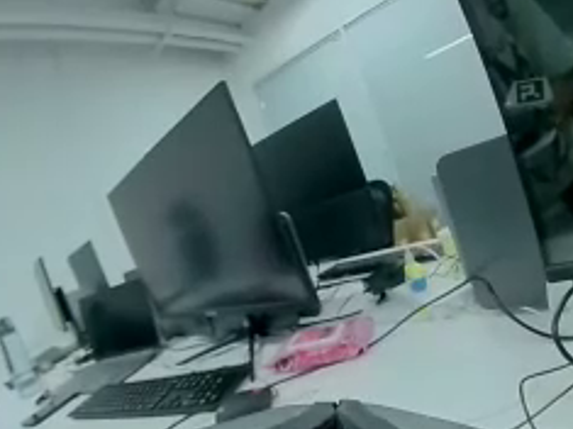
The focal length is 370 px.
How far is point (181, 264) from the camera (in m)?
0.734
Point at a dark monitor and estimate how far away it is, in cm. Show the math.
Pixel: (208, 240)
Edges: (163, 137), (245, 316)
Size in pixels = √((245 − 163)² + (316 − 137)²) = 197 px
Physical size ≈ 36.2 cm
Depth = focal length × physical size / size in pixels = 370 × 36.2 / 197 = 68.0 cm
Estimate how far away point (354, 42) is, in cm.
291.8
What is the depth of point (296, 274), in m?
0.537
